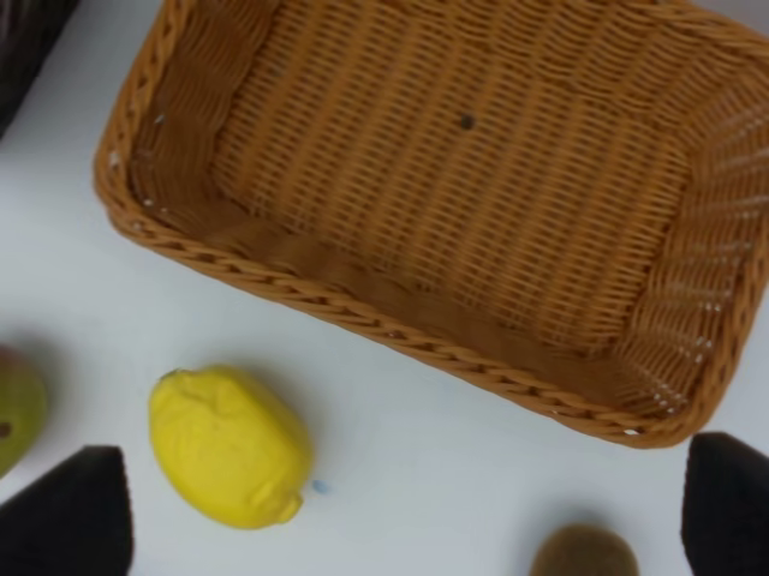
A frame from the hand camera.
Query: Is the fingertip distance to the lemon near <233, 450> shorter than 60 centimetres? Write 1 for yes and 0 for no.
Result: 1
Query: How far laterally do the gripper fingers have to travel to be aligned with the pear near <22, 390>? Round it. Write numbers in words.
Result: left seventeen centimetres
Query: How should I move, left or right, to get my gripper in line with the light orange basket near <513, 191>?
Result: right
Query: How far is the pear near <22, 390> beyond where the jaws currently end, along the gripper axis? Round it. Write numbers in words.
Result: twenty-one centimetres
